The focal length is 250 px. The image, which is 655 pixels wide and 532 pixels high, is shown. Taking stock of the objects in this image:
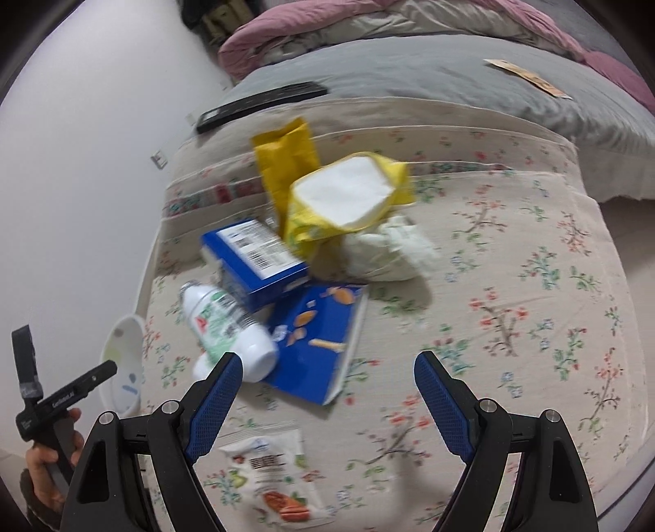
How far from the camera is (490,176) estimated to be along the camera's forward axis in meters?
0.215

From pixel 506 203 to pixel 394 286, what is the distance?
16.0 cm

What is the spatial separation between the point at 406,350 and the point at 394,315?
3.1cm

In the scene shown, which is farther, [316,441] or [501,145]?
[501,145]

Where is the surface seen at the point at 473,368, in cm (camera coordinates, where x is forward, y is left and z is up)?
(16.3, -11.0, -6.1)

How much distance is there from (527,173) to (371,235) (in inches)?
8.52

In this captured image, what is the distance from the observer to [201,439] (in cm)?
6.3

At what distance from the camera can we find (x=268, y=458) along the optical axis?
0.557ft

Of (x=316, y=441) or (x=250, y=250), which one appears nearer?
(x=316, y=441)

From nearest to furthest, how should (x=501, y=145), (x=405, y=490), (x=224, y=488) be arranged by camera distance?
(x=405, y=490) → (x=224, y=488) → (x=501, y=145)

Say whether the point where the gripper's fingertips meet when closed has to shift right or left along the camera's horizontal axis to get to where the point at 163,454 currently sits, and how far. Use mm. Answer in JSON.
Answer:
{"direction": "left", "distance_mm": 46}

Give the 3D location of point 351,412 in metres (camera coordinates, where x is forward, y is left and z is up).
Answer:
(0.176, -0.017, -0.095)

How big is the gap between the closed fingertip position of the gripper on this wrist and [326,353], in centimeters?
5.3

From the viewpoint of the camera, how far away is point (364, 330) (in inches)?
8.02

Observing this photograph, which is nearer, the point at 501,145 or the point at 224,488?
the point at 224,488

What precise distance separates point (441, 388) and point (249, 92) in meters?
0.404

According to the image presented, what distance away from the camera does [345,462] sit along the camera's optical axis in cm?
15.9

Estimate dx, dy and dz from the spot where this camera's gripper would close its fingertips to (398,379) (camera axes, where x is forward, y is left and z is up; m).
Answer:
(0.049, -0.052, -0.033)

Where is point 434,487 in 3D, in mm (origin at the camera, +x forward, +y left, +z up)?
(130, -77, -146)

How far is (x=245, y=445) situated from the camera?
0.177 metres

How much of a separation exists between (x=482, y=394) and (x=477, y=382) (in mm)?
11

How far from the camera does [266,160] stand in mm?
208

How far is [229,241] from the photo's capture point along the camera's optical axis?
0.205 m

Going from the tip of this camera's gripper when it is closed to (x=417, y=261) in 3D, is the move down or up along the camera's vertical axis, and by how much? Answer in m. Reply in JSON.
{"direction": "up", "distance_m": 0.057}

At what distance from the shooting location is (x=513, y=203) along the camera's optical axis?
0.208 metres

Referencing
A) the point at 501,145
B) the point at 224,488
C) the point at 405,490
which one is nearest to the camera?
the point at 405,490

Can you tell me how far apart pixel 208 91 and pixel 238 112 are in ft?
6.250
